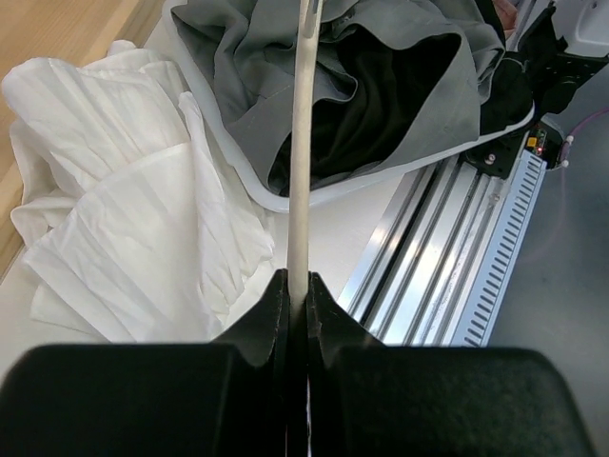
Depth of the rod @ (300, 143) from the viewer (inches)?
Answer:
The camera is 4.8 in from the rod @ (300, 143).
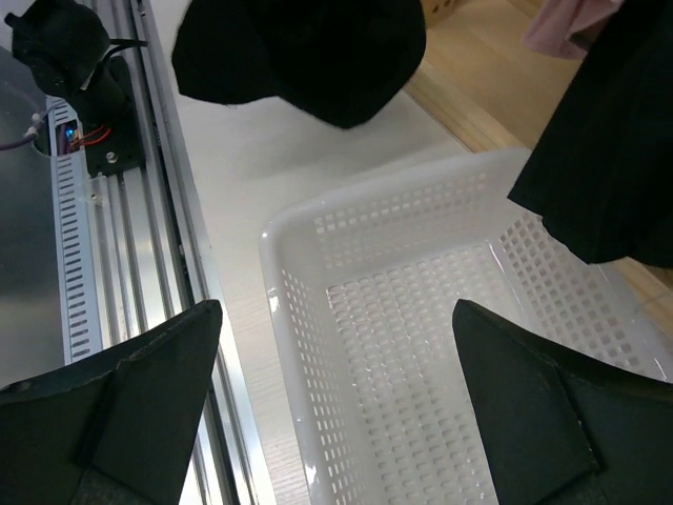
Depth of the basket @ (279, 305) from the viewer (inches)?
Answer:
The camera is 12.5 in from the basket @ (279, 305).
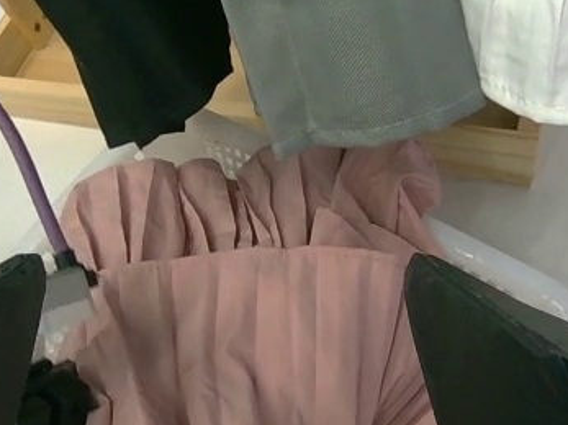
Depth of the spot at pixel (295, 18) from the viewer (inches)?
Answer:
The camera is 8.7 in from the spot at pixel (295, 18).
